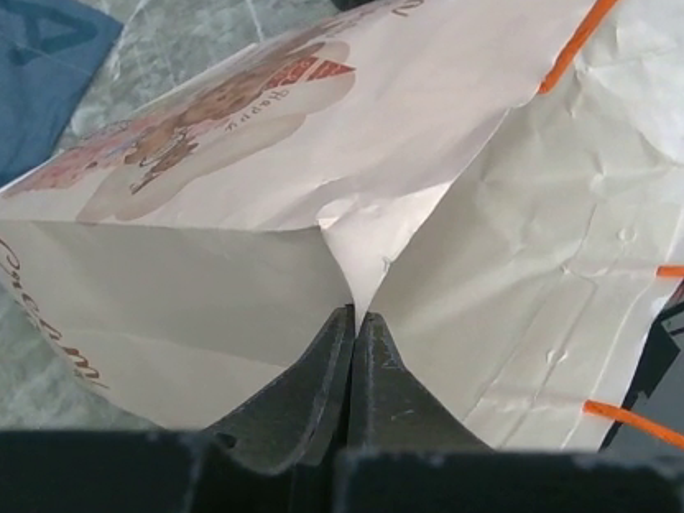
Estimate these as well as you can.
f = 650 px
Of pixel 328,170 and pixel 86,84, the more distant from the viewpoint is pixel 86,84.
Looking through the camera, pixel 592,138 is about 26.8 centimeters away.
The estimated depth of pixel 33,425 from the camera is 34.9 centimeters.
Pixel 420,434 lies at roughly 7.9 centimeters from the camera.
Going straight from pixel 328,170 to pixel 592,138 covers 15.3 centimeters.
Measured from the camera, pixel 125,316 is 23.8 centimeters away.
